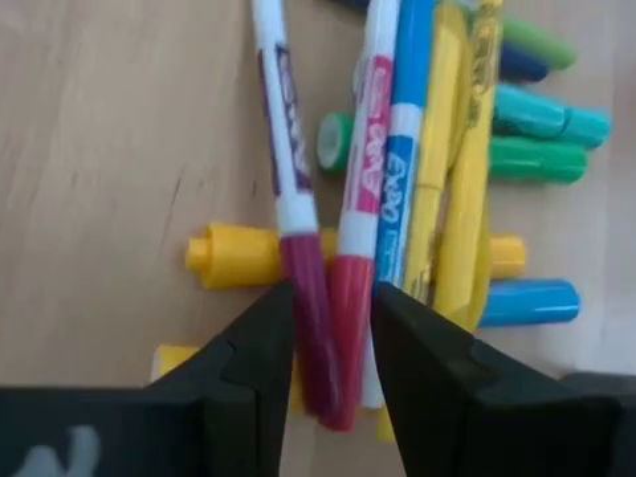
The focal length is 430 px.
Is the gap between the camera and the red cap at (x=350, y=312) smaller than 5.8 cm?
No.

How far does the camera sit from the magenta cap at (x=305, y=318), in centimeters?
The depth is 11.2 cm.

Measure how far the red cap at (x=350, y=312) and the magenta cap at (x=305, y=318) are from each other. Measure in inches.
Straight line: 0.5 in.

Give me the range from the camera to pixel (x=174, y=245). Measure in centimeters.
Estimated at 12.4 cm.

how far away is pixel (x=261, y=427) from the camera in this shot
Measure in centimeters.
I'd say 6.2 cm.

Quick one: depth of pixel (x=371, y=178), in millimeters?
Looks like 125 mm.

